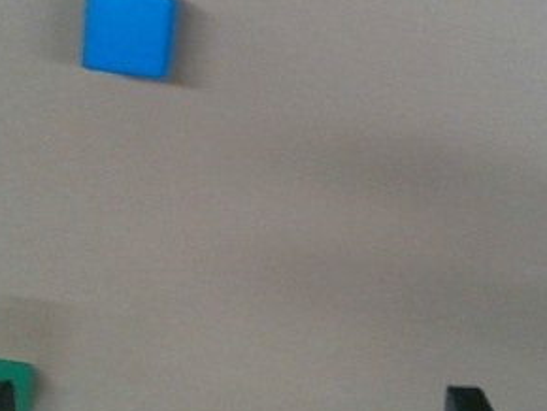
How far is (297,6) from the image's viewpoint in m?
0.47

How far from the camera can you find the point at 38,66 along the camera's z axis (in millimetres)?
480

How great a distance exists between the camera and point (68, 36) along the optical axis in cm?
47.4

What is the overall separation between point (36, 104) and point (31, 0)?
0.225ft

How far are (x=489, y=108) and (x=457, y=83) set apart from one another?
3.0 centimetres

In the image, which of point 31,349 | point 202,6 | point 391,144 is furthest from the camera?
point 31,349

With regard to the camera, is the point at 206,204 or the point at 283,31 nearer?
the point at 283,31

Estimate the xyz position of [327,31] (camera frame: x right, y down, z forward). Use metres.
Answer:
(0.036, -0.117, 0.479)

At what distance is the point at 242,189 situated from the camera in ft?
1.69

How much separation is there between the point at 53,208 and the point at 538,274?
1.164 ft

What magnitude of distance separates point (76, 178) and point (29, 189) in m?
0.03

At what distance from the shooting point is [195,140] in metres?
0.50

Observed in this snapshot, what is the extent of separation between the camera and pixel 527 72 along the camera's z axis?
0.49m

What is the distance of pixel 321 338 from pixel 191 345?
0.10 metres

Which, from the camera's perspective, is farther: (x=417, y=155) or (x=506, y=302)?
(x=506, y=302)

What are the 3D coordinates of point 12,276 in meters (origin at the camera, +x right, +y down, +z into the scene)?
(-0.186, 0.050, 0.529)

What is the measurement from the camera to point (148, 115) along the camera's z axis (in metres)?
0.49

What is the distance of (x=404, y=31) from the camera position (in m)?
0.48

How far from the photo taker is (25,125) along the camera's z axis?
49.2cm

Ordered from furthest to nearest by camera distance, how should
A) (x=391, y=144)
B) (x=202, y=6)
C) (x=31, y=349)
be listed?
(x=31, y=349) → (x=391, y=144) → (x=202, y=6)

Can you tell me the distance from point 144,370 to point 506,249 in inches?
11.12

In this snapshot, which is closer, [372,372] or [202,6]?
[202,6]

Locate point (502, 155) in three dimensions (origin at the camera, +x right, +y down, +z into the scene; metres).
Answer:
(0.162, -0.036, 0.512)
